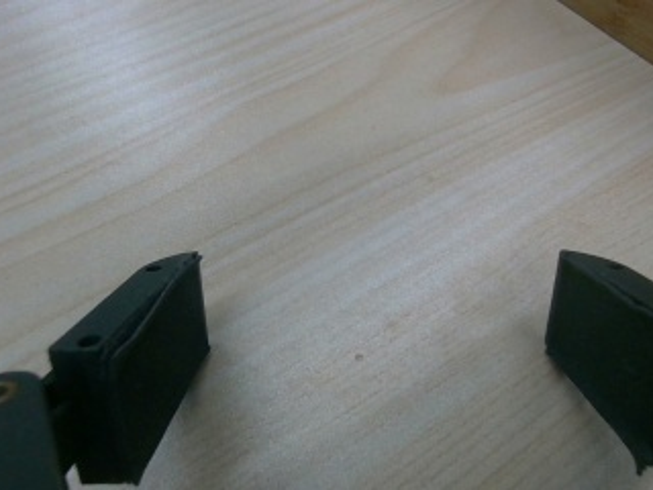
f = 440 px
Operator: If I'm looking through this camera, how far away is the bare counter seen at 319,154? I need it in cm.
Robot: 13.1 cm
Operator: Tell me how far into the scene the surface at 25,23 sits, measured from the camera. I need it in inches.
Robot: 6.4 in
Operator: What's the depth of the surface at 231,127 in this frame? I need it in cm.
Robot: 13.6 cm
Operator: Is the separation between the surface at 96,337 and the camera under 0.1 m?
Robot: Yep
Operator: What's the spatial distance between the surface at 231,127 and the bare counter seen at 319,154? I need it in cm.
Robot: 2.9 cm
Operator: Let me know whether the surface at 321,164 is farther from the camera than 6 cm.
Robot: Yep
